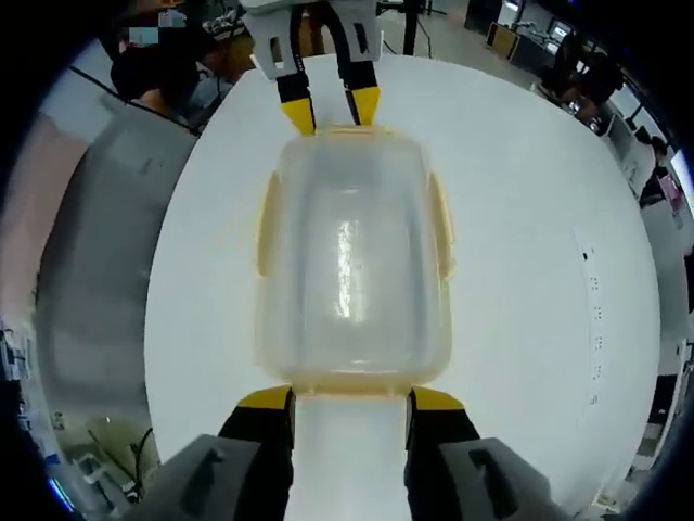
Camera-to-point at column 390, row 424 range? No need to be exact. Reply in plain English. About 16 cm from the camera.
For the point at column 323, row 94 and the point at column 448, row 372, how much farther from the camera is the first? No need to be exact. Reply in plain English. My estimate is 10 cm.
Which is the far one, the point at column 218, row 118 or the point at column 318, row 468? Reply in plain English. Looks like the point at column 218, row 118.
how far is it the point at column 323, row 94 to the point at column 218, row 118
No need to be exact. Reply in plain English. About 19 cm, straight-line.
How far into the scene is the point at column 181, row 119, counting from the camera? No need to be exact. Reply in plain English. 70 cm from the camera.
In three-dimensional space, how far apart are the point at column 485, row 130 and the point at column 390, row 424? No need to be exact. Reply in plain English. I'd say 39 cm.
